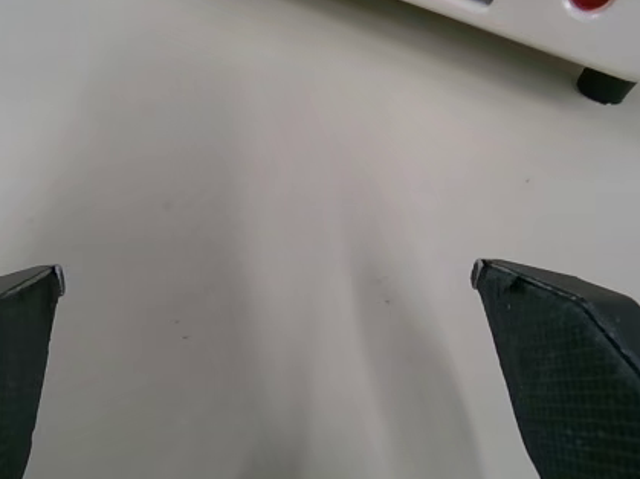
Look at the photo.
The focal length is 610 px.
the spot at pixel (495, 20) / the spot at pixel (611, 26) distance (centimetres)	3.4
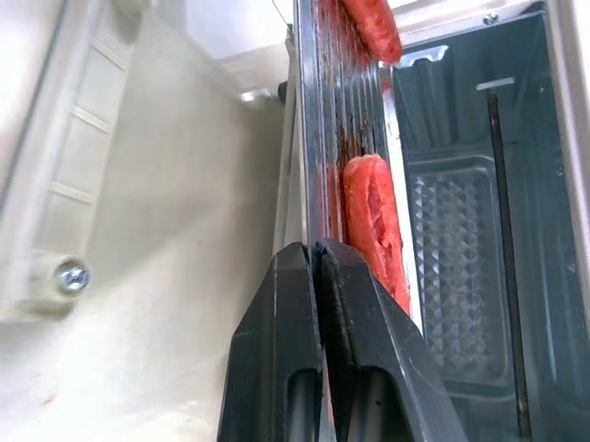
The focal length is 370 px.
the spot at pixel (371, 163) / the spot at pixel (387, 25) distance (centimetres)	10.8
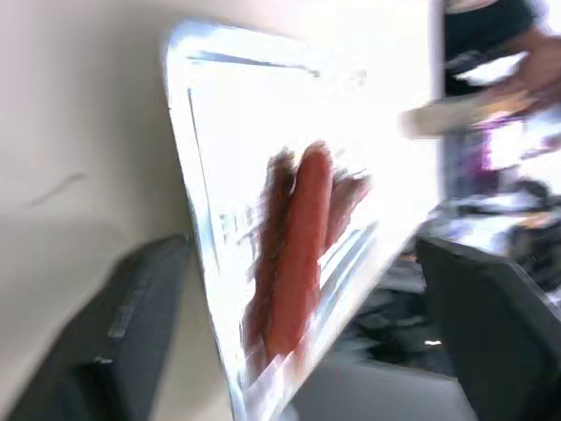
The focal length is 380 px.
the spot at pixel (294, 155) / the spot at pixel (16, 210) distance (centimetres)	11.2
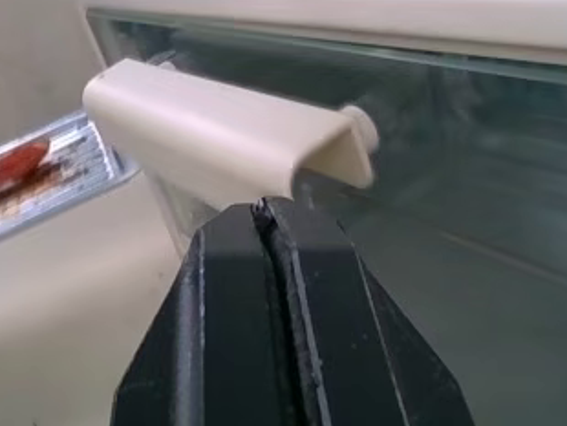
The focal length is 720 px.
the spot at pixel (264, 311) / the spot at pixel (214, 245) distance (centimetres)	1.3
